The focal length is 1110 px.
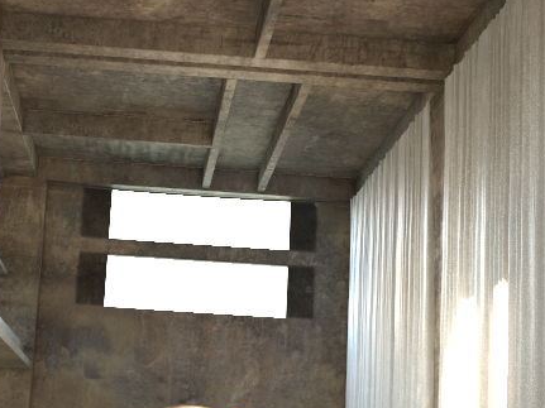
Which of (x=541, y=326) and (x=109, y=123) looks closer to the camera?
(x=541, y=326)

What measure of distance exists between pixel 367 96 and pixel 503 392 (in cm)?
916

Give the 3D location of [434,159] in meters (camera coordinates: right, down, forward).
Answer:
(3.03, -0.81, 21.40)

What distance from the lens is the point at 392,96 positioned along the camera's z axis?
23.3 m

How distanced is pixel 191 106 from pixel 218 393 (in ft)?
25.6

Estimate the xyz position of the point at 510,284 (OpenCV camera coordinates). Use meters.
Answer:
(3.31, 1.14, 15.79)

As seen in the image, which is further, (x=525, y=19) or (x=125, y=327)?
(x=125, y=327)

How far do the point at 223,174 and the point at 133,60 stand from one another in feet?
28.8

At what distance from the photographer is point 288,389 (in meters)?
28.1

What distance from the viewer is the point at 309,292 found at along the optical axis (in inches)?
1134

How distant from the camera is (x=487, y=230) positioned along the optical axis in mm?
17038

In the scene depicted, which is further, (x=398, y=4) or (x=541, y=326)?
(x=398, y=4)

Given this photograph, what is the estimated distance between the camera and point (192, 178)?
2882 centimetres

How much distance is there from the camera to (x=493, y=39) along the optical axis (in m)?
17.7

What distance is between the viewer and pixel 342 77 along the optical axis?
20.9 metres

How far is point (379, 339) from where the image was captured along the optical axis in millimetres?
24134

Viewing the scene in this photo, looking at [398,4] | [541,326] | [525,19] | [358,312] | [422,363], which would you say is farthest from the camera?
[358,312]

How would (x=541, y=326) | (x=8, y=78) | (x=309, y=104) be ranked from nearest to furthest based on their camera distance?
1. (x=541, y=326)
2. (x=8, y=78)
3. (x=309, y=104)

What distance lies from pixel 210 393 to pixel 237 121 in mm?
7189

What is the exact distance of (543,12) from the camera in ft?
51.2

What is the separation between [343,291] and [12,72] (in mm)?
10800

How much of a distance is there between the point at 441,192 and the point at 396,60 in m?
2.54

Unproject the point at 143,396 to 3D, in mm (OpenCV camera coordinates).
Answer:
(-3248, 4850, 27640)
